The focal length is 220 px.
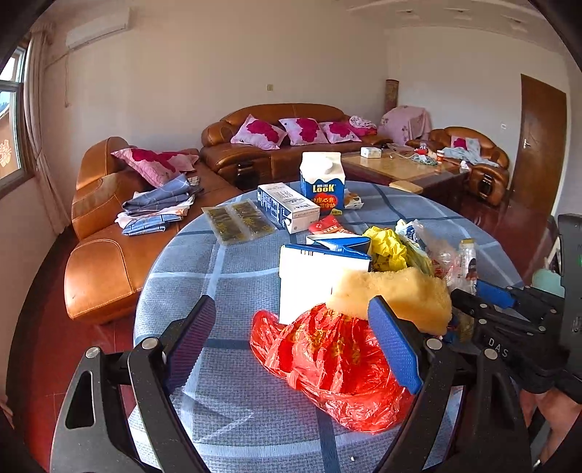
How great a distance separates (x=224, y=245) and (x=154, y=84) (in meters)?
2.572

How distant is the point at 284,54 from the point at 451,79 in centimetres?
267.6

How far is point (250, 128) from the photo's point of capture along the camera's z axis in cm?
199.1

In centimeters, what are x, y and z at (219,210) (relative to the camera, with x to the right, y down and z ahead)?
(-12.9, -5.2, 38.7)

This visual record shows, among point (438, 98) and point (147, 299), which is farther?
point (438, 98)

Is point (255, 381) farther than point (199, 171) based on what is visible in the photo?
No

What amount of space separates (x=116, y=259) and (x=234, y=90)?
2.367 metres

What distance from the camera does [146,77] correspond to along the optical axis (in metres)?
1.563

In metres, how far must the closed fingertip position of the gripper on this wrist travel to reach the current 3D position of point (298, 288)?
0.035

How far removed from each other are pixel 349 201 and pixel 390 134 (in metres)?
3.383

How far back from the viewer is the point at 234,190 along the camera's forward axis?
44.01 inches

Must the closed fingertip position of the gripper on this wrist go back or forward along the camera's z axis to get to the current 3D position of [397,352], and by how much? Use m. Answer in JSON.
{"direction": "back", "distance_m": 0.055}

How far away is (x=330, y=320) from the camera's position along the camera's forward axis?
0.445 feet

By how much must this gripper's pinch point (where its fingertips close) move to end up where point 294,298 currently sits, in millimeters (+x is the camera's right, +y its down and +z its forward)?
(2, 11, 39)

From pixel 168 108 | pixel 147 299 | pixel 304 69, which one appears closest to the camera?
pixel 147 299

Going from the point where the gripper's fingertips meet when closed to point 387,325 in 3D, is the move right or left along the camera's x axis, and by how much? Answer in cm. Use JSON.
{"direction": "right", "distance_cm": 4.3}

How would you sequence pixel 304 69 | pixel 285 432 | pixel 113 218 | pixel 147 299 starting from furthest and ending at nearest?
pixel 304 69 → pixel 113 218 → pixel 147 299 → pixel 285 432

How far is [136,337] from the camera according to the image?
0.582 feet

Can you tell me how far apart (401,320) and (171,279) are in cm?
25.9

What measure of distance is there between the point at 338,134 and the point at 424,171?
1.344m

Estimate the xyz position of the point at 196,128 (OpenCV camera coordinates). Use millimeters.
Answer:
(-1079, -1252, 2159)

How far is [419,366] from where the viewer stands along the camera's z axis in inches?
2.36

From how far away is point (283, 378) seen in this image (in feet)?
0.500

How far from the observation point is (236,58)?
1.970 metres

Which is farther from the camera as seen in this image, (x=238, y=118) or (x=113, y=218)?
(x=238, y=118)

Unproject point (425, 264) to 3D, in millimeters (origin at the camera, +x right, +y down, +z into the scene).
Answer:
(131, 24, 190)

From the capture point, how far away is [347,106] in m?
2.985
